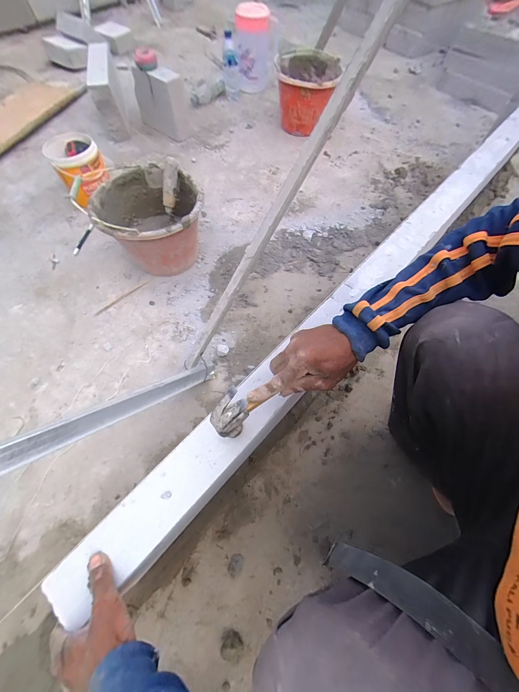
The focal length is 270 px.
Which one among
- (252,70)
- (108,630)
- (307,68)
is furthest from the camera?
(252,70)

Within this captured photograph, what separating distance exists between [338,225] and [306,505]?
87.8cm

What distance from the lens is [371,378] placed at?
2.250 ft

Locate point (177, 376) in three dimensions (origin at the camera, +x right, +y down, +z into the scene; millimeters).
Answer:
(-172, 65, 561)

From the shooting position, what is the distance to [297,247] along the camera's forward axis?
2.936 feet

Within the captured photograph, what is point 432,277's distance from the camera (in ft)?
1.060

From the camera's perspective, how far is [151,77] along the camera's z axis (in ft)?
3.371

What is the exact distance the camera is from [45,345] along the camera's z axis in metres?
0.719

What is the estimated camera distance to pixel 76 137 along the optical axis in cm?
88.8

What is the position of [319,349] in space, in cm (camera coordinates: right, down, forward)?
(7.5, 0.4, 33.1)

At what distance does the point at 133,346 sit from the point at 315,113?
1.225 meters

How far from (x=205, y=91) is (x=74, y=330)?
138.5cm

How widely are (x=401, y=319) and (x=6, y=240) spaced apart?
1.238 meters

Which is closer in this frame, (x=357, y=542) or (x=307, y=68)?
(x=357, y=542)

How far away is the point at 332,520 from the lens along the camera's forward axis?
543 millimetres

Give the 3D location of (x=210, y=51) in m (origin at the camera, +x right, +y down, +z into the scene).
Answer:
(-0.306, -1.852, 1.686)

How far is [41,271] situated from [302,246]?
83.9cm

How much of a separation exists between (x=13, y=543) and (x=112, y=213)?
80.6 cm

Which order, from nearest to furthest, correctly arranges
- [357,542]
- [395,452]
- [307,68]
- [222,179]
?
[357,542] < [395,452] < [222,179] < [307,68]

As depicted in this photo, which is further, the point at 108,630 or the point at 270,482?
the point at 270,482

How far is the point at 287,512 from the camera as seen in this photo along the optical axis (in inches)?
21.77

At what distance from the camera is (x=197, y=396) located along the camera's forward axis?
65.3cm

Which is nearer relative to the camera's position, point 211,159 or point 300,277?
point 300,277
